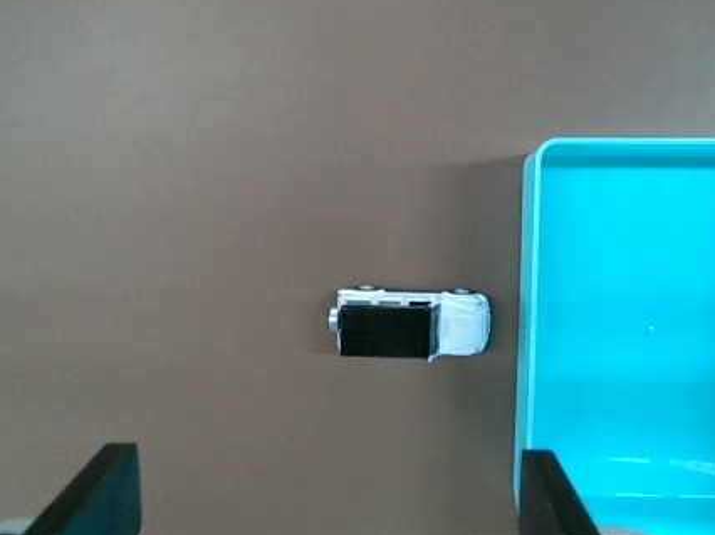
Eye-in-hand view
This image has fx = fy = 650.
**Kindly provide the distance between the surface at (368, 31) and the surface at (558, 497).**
Approximately 461 millimetres

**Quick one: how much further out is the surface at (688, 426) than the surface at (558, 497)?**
Approximately 435 millimetres

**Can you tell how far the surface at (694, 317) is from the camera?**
Approximately 545 millimetres

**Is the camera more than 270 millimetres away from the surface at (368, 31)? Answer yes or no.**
Yes

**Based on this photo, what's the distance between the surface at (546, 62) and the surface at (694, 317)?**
Approximately 250 millimetres

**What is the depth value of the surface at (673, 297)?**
Approximately 543 millimetres

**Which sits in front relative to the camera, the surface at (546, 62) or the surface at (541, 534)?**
The surface at (541, 534)

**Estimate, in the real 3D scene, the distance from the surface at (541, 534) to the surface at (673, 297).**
Approximately 474 millimetres

